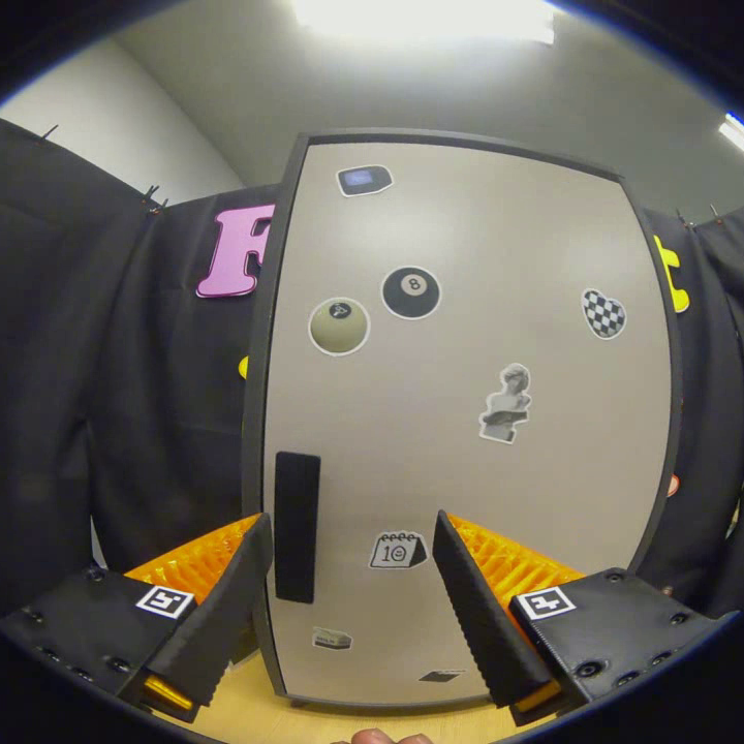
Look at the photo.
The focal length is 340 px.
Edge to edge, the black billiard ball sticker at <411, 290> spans 4.4 cm.
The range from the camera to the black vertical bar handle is 23.5 cm.
